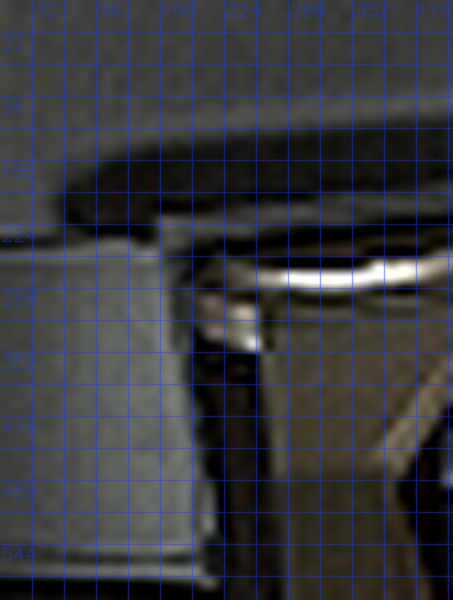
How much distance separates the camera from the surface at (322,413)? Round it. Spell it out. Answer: Twenty-eight centimetres
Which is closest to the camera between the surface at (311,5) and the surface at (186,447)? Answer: The surface at (311,5)
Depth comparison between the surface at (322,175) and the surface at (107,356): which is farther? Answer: The surface at (107,356)
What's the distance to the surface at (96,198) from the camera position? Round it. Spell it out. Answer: Forty-one centimetres
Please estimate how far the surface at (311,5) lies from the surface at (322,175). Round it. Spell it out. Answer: Six centimetres
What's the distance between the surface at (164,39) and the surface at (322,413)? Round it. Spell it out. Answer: Seventeen centimetres
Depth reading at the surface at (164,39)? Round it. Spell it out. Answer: Thirty-nine centimetres
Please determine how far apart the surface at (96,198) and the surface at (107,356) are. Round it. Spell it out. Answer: Nine centimetres
